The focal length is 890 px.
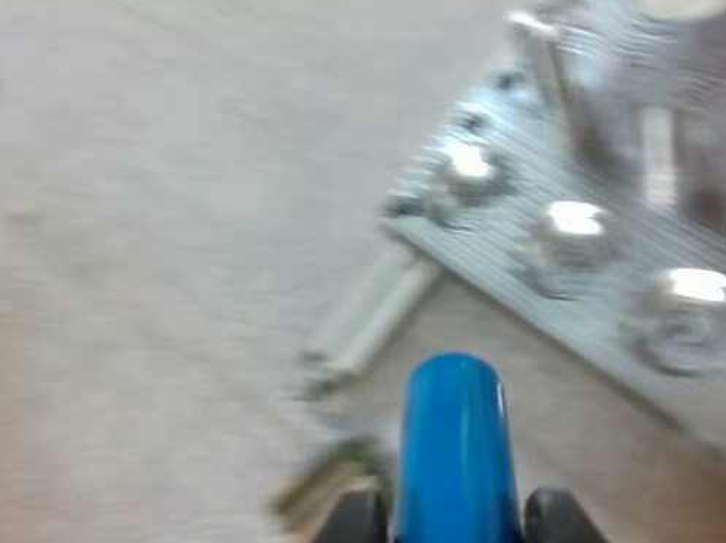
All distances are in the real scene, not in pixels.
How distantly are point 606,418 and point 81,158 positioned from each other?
314 mm

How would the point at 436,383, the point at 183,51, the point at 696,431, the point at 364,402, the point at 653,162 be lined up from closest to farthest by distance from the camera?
the point at 436,383
the point at 696,431
the point at 653,162
the point at 364,402
the point at 183,51

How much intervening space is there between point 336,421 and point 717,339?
0.169 m

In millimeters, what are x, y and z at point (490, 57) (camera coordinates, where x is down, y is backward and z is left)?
(-104, -434, -62)

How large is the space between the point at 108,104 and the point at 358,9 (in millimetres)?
149

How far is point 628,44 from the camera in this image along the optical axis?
351mm

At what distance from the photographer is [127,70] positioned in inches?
20.04

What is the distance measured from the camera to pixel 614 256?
32.7 centimetres

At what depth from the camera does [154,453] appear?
0.423 metres

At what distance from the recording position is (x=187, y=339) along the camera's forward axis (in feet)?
1.435

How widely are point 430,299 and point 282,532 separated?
12.1 centimetres

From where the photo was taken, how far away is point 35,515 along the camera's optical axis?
1.420 feet

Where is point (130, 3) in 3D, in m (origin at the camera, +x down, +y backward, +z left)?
(-0.153, -0.526, 0.132)

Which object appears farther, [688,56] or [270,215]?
[270,215]

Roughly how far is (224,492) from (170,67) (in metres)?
0.236

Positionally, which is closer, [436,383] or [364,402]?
[436,383]

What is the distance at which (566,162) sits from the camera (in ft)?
1.133

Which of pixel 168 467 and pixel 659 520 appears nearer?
pixel 659 520

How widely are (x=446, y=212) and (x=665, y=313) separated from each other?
0.094 meters

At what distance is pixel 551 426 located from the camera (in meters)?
0.365

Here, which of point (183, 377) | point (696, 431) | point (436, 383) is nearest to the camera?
point (436, 383)

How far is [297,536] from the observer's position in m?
0.350

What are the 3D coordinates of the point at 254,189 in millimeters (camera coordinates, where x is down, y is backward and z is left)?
(-42, -453, 54)
